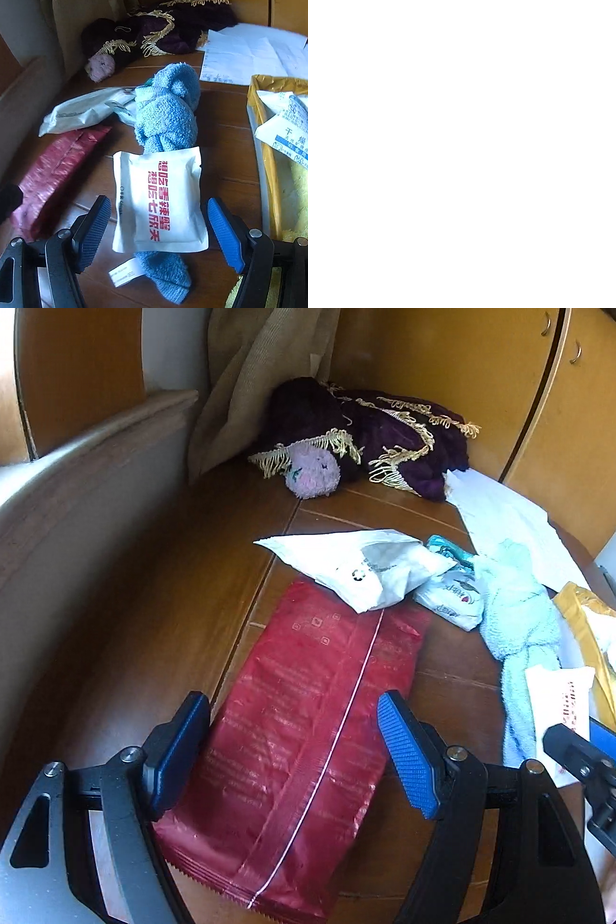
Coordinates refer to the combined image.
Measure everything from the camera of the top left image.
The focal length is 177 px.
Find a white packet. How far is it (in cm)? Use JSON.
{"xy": [159, 198], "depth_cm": 12.1}
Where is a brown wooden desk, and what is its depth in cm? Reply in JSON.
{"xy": [228, 138], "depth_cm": 17.6}
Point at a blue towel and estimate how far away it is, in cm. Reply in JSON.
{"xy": [168, 115], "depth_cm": 14.0}
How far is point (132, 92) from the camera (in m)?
0.212
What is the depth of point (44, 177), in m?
0.173
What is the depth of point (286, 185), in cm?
12.8
